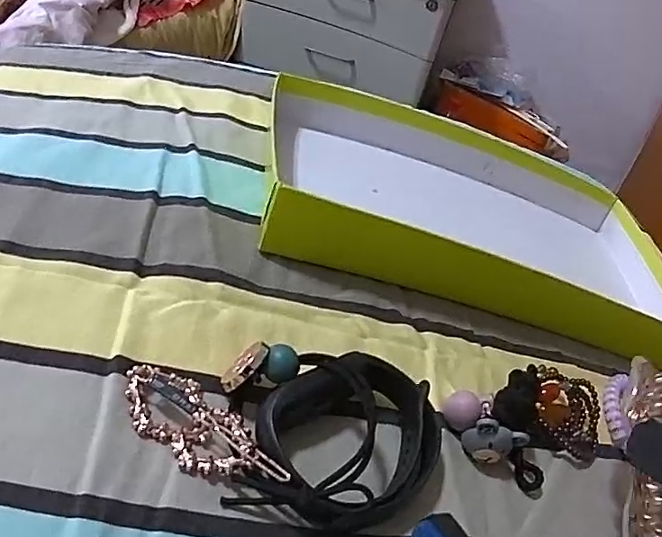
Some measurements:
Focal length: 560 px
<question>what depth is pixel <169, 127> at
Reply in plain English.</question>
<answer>The z-distance from the camera to pixel <169, 127> is 31.0 centimeters.</answer>
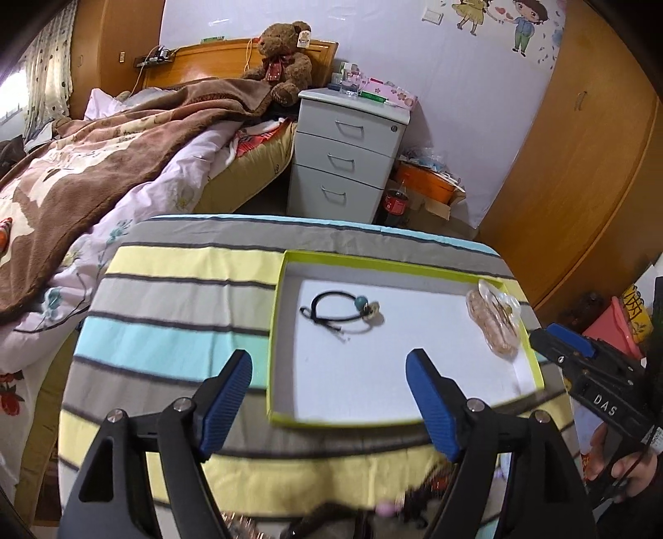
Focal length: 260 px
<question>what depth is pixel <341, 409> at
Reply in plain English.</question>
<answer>The z-distance from the camera to pixel <341, 409> is 18.1 centimeters.</answer>
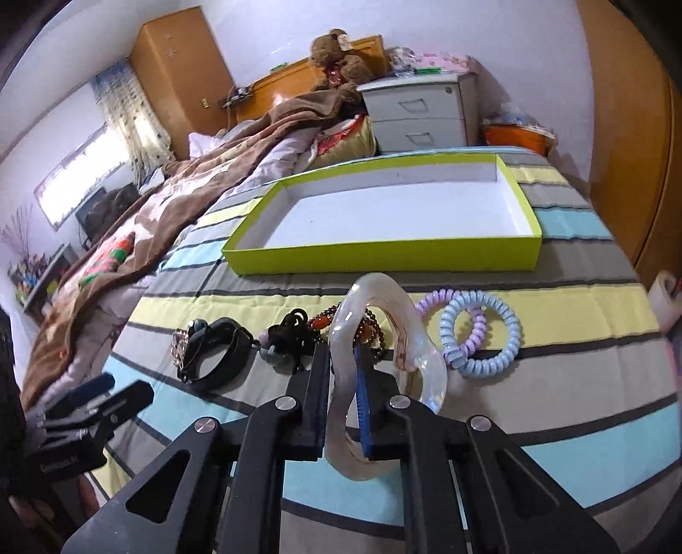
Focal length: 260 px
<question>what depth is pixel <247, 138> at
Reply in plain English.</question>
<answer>The z-distance from the camera to pixel <247, 138> is 109.9 centimeters.</answer>
